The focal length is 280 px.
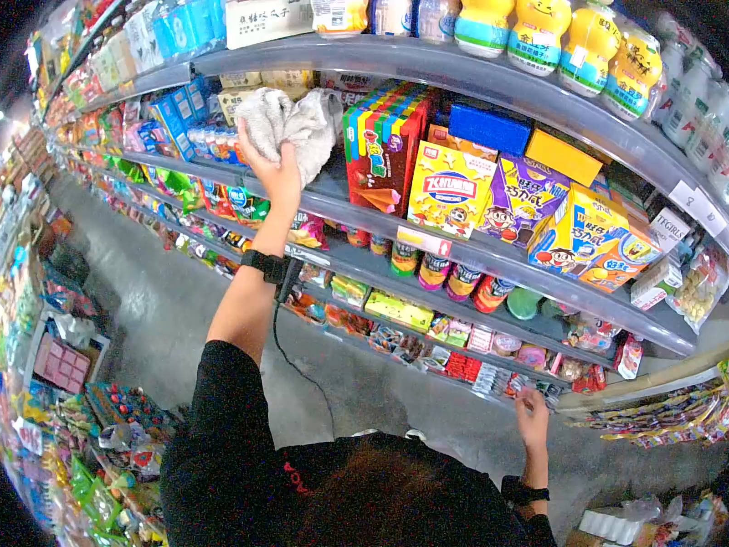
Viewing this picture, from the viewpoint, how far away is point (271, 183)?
13.66 inches

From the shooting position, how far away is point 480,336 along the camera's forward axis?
0.884 m

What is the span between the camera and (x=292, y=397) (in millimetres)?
1291

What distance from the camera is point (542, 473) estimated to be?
0.310 metres

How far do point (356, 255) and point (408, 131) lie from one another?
436 millimetres

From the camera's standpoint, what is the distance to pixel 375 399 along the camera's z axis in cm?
120.6

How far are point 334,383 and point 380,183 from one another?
3.597ft

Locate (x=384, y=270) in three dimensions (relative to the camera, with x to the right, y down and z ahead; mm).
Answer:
(51, -9, 709)

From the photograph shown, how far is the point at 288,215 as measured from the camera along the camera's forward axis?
0.372 metres

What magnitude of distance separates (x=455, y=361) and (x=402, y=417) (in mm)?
387

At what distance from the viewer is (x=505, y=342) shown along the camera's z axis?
0.848 metres

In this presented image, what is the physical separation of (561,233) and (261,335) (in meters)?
0.435

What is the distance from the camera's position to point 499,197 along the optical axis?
0.368m

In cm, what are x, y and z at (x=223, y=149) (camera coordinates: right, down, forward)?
(-32.5, -27.8, 53.4)

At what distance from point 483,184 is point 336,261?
0.467m

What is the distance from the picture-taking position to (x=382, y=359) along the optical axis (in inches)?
46.03

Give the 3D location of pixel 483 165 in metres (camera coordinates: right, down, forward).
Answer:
(0.150, -0.139, 0.317)

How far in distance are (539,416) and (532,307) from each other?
0.306m
